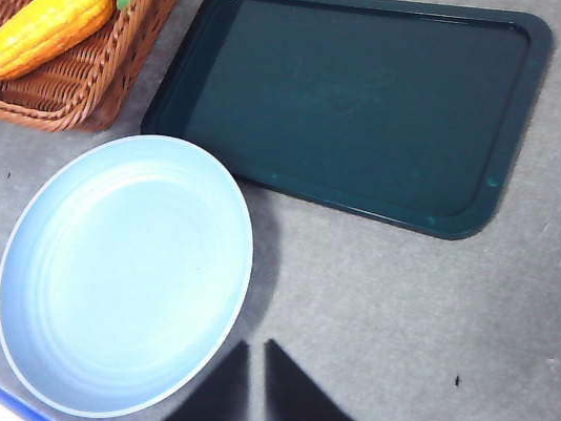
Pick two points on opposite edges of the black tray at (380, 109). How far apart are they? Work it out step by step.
Physical size ≈ 26.8 cm
Opposite edges: (185, 39), (519, 135)
Size in pixels = √((519 − 185)² + (135 − 39)²) = 348 px
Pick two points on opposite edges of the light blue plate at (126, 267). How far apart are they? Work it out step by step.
Physical size ≈ 19.4 cm
Opposite edges: (20, 379), (226, 172)
Size in pixels = √((226 − 20)² + (379 − 172)²) = 292 px
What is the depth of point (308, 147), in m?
0.332
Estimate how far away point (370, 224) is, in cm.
30.4
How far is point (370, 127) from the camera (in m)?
0.322
